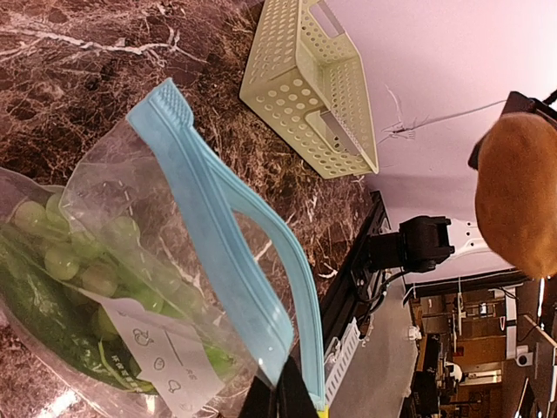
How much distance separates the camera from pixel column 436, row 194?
Along the camera's viewing axis, pixel column 436, row 194 is 631 millimeters out.
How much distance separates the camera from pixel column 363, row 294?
Along the camera's viewing axis, pixel column 363, row 294 is 457 millimeters out.
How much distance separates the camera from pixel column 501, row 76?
Along the camera's viewing axis, pixel column 501, row 76 is 444 millimeters out.
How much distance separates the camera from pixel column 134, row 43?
Along the camera's viewing axis, pixel column 134, row 43 is 207 millimeters out.
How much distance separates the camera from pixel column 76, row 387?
Along the camera's viewing axis, pixel column 76, row 387 is 127 millimeters out.
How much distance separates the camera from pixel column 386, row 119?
Along the camera's viewing axis, pixel column 386, row 119 is 609 millimeters out.
